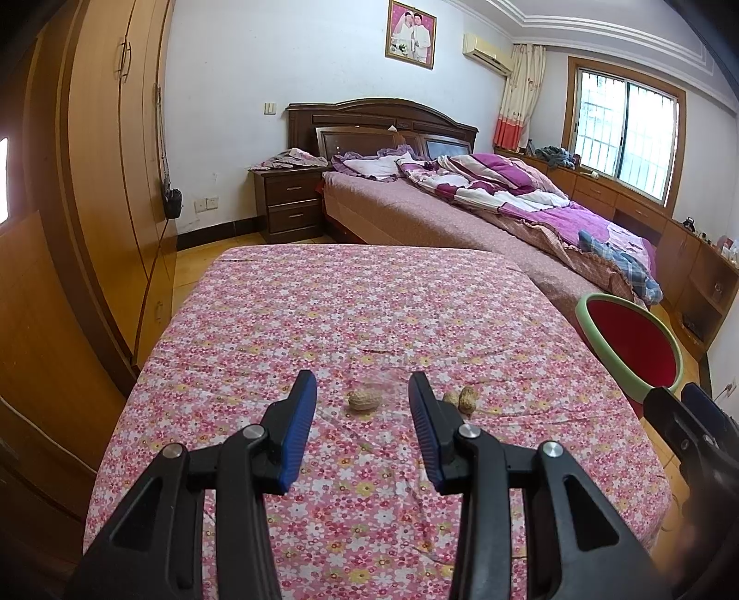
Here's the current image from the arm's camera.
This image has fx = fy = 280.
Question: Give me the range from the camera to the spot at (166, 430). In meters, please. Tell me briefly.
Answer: 0.19 meters.

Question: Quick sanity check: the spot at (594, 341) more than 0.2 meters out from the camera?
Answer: Yes.

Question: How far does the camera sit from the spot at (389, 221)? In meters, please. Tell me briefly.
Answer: 1.30 meters, roughly.

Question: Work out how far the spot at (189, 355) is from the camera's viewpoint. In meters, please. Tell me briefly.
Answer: Approximately 0.27 meters.

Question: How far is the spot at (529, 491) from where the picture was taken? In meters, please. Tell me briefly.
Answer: The depth is 0.06 meters.

